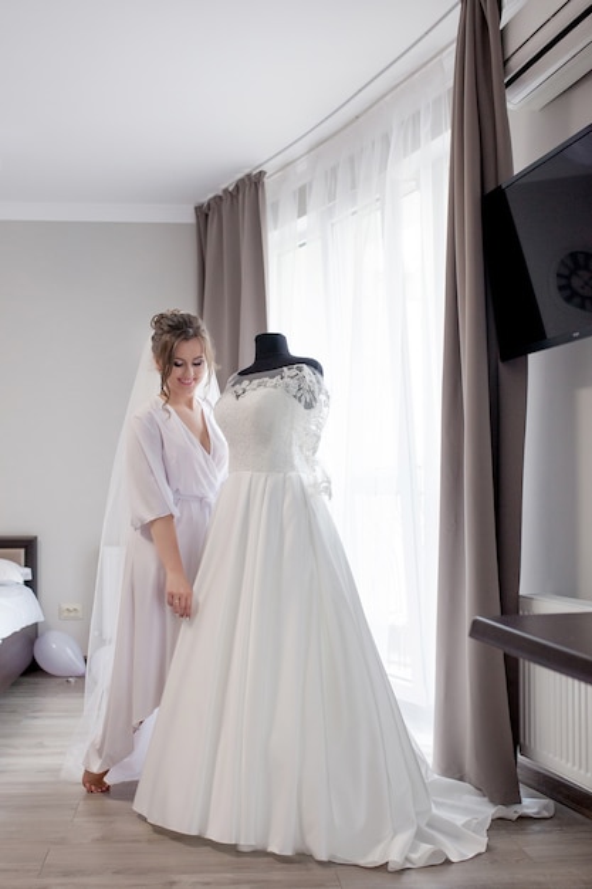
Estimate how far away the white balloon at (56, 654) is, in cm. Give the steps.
Edges: (33, 657), (84, 657)
Real span ~ 27.0 cm
Span in the image = 84 - 33 = 51 px
Focal length ~ 970 px
Distance = focal length * real span / span in the image = 970 * 27.0 / 51 = 513.5 cm
